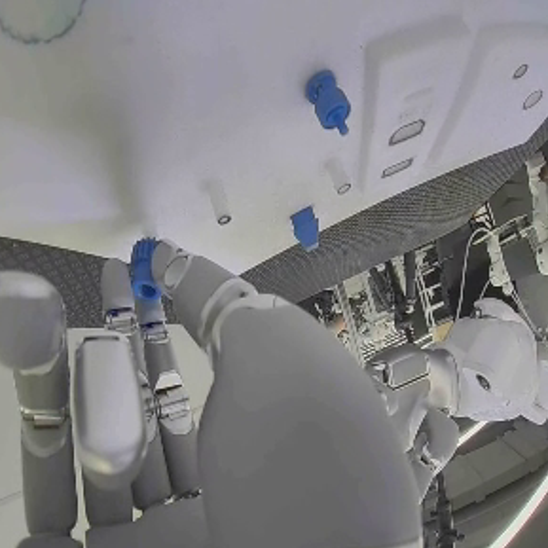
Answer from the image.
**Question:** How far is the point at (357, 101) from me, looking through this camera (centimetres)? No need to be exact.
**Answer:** It's 12 centimetres away.

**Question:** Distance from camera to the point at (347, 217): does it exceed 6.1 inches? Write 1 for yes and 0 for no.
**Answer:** 1

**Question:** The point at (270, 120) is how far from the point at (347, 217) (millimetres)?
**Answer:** About 168 millimetres apart.

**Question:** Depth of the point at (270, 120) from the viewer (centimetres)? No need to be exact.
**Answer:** Approximately 11 centimetres.

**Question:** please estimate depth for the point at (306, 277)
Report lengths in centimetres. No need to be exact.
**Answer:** Around 45 centimetres.

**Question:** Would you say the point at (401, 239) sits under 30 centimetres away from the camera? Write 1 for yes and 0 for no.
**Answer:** 0

